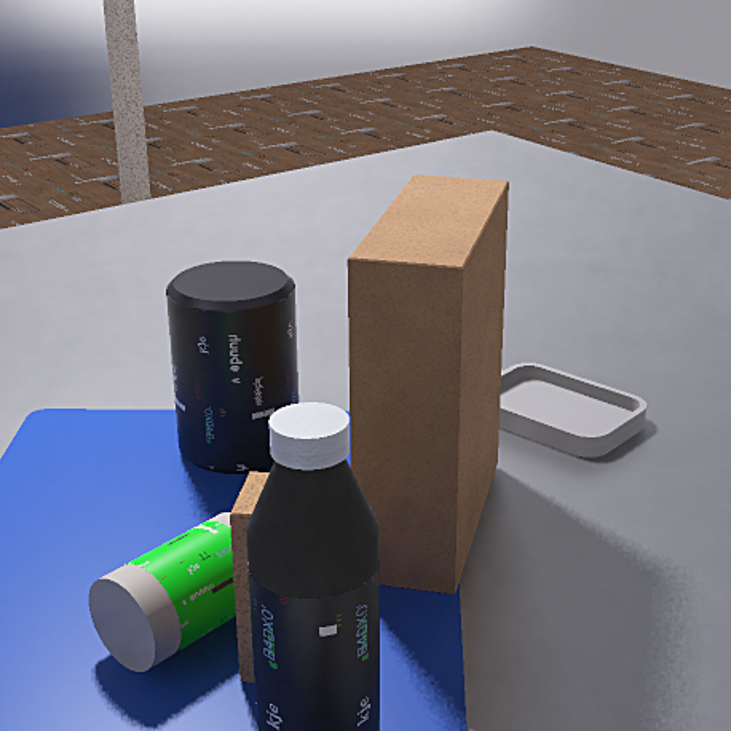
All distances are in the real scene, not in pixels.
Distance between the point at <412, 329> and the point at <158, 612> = 17.1 cm
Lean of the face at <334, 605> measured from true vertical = 0°
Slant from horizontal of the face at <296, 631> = 90°
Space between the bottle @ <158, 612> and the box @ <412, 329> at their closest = 2.2 cm
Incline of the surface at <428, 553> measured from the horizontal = 90°
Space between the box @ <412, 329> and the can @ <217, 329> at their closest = 6.7 cm
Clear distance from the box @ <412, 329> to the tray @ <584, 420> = 4.3 cm
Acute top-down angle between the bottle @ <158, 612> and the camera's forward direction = 42°
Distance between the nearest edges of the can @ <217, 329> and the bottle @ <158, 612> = 8.8 cm
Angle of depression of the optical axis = 25°
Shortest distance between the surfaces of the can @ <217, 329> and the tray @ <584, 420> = 11.6 cm
